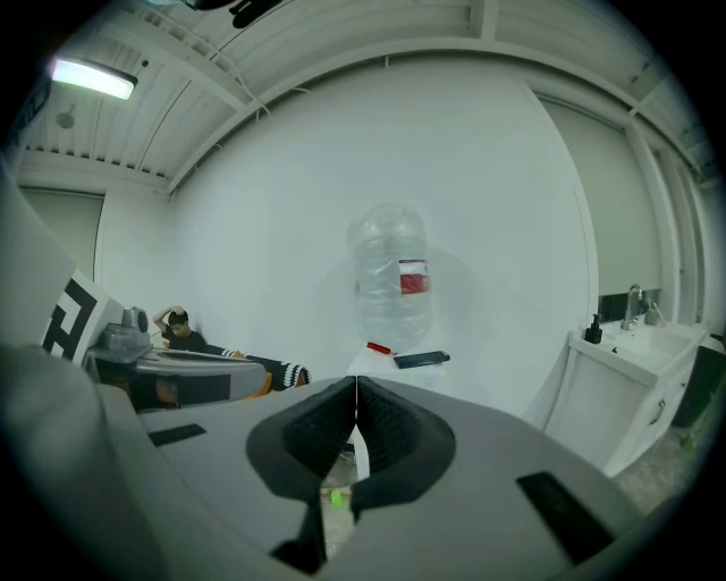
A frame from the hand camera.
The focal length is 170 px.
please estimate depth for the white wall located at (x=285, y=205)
~94.4 centimetres
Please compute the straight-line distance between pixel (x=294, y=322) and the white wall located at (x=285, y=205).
~71.5 centimetres
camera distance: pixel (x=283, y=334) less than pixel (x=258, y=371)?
no
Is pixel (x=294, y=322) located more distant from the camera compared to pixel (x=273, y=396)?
yes
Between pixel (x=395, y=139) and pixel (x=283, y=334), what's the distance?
~128.4 centimetres
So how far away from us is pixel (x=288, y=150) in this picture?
~93.1 centimetres
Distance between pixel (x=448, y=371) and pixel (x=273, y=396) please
~83.5 centimetres
